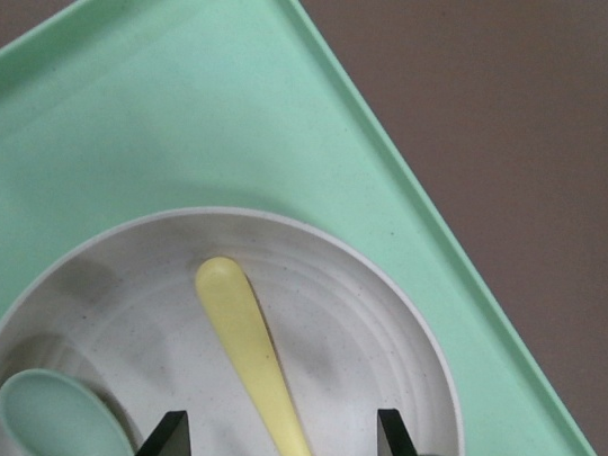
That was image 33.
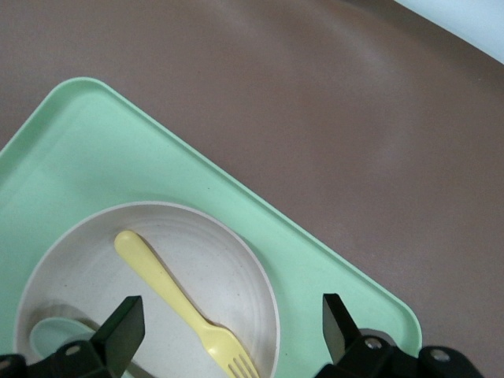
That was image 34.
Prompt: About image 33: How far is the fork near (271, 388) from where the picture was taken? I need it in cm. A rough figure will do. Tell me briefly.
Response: 19 centimetres or so.

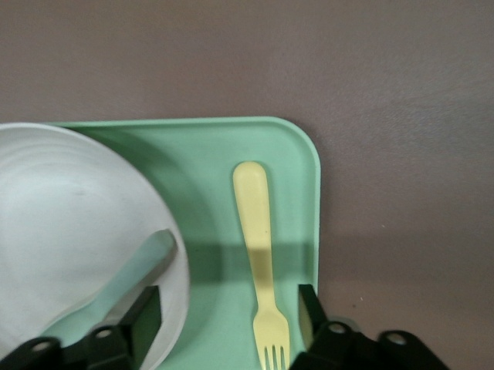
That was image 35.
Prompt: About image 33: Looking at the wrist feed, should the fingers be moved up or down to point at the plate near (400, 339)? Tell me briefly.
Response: Up in the wrist-cam view.

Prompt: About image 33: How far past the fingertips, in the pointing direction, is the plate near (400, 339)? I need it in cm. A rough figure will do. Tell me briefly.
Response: Approximately 3 centimetres.

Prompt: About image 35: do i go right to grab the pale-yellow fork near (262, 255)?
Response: Yes.

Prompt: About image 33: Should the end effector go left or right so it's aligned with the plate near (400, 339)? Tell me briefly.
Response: Right for the plate near (400, 339).

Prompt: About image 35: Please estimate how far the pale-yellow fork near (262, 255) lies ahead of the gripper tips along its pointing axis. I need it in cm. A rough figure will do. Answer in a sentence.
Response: The pale-yellow fork near (262, 255) is 4 centimetres ahead.

